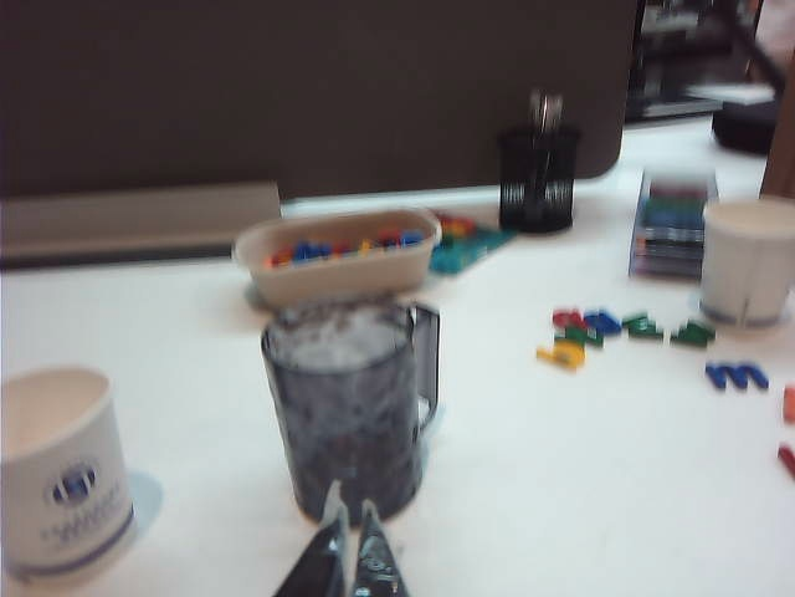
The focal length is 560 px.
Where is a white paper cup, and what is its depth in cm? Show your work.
Location: (67, 504)
Opposite edges: (67, 368), (67, 572)
Apparent size = 572 - 368 = 204 px
Real size ~ 9.6 cm
Distance = focal length * real size / apparent size = 560 * 9.6 / 204 = 26.4 cm
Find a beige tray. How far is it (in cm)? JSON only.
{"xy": [385, 270], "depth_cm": 49.4}
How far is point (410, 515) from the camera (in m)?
0.295
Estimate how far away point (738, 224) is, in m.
0.424
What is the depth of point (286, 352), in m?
0.300
